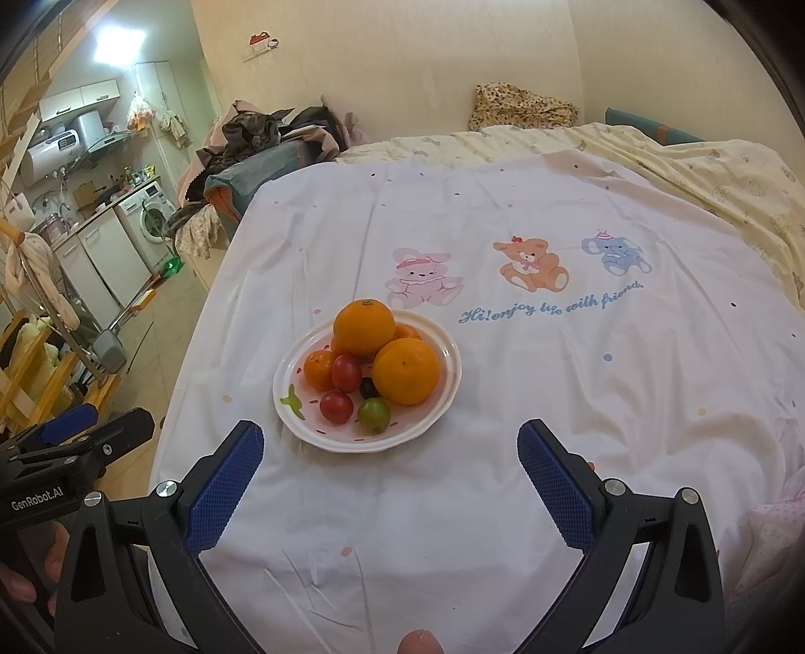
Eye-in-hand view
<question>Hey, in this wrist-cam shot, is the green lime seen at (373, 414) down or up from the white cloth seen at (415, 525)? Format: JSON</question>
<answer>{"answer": "up"}</answer>
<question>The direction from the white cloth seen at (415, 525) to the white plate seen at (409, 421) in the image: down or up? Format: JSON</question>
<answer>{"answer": "up"}</answer>
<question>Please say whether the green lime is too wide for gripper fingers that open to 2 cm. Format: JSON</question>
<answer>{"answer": true}</answer>
